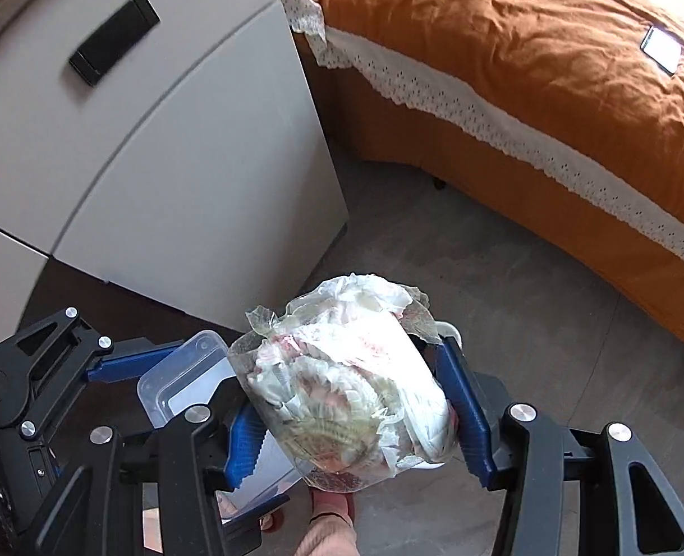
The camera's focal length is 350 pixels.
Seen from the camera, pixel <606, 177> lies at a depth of 15 inches.
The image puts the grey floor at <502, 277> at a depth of 30 inches.
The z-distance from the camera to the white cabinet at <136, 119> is 9 inches.
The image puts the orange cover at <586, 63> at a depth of 12 inches.
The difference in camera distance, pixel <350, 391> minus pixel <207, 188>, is -10 inches.
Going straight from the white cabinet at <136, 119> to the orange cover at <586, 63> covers 21 inches.
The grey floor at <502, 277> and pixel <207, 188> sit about 26 inches from each other.
